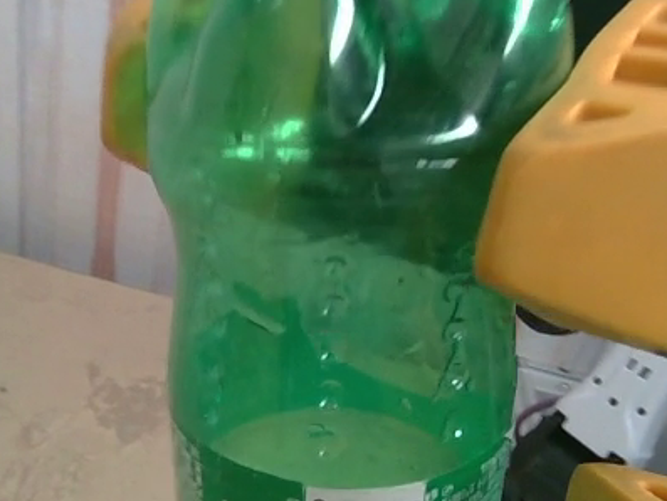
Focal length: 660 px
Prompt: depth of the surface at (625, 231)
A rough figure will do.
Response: It's roughly 7 cm from the lens.

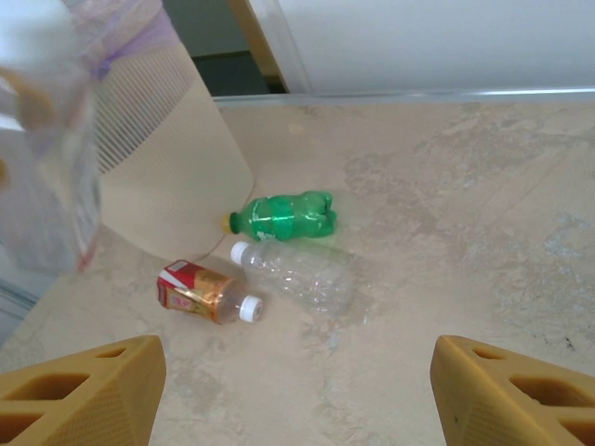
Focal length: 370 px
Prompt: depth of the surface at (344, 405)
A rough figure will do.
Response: It's roughly 36 cm from the lens.

